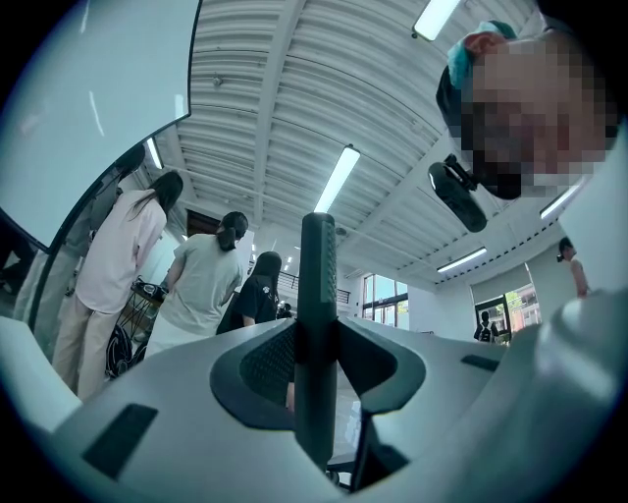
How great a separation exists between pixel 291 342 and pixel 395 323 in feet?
18.48

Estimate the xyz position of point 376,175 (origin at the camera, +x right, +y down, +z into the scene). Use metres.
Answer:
(0.802, -0.951, 1.706)

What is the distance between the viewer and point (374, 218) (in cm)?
216.8

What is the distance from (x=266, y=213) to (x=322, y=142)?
1.76 m

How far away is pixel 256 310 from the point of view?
0.83 m

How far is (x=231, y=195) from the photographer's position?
2.51m

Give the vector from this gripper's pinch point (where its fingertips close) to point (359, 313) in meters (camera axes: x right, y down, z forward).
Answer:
(1.641, 2.288, 4.856)

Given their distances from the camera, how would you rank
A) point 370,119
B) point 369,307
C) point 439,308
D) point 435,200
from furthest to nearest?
1. point 369,307
2. point 439,308
3. point 435,200
4. point 370,119

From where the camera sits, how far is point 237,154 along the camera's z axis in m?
1.78

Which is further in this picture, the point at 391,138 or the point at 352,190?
the point at 352,190

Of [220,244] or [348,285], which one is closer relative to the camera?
[220,244]

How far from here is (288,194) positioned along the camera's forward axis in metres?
2.29

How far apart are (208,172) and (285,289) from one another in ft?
14.12

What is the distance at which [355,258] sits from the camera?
129.98 inches

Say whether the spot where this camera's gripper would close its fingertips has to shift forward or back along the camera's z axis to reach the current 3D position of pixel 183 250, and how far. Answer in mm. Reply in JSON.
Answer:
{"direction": "forward", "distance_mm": 517}

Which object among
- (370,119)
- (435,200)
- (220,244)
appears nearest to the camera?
(220,244)

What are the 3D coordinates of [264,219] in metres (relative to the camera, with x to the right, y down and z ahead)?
(-1.038, -0.622, 2.983)

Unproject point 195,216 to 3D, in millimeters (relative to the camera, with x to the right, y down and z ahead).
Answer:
(-2840, -783, 2961)

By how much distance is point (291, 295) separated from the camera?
522.8cm

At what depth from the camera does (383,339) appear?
2.53 inches

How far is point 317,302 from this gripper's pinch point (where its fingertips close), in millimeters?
25

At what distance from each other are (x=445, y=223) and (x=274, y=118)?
9.682 feet

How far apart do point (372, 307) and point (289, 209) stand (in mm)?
4344

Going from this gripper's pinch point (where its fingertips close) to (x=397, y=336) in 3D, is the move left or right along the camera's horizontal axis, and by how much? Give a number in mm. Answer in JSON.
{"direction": "right", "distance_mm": 36}

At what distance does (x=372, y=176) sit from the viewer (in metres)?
1.73

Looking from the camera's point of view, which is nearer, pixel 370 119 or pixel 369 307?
pixel 370 119

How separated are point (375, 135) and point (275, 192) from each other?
5.488 ft
